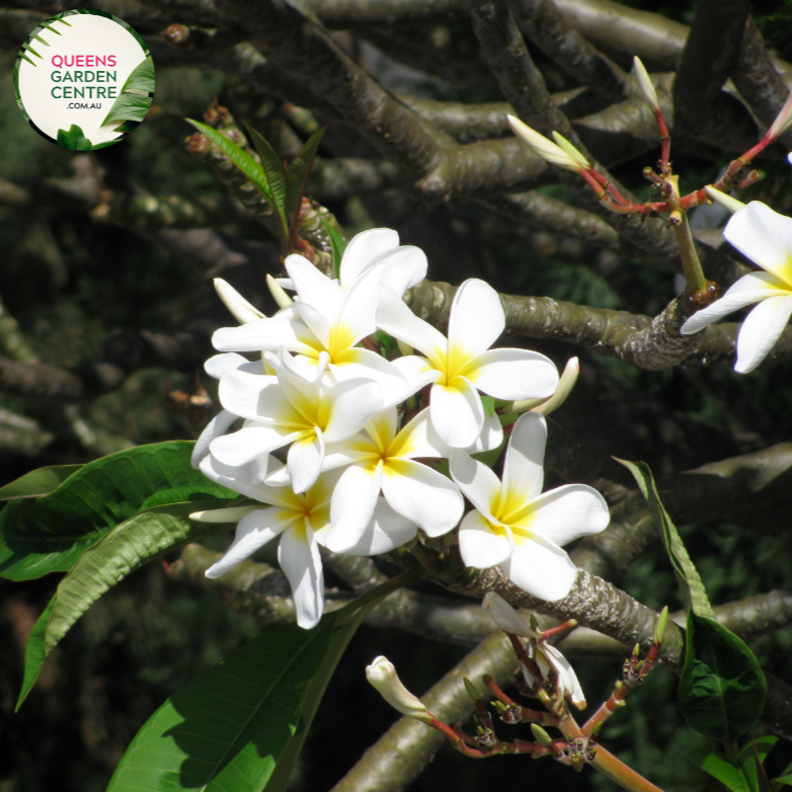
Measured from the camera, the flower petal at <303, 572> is 41.4 centimetres away.
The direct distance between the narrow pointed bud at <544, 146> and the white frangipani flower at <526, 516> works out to 16.3 centimetres.
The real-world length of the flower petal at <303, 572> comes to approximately 4.0 centimetres.
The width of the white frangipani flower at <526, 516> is 7.3 centimetres.
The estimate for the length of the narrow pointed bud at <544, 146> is 4.0 centimetres.
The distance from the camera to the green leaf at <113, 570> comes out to 43.5 centimetres.
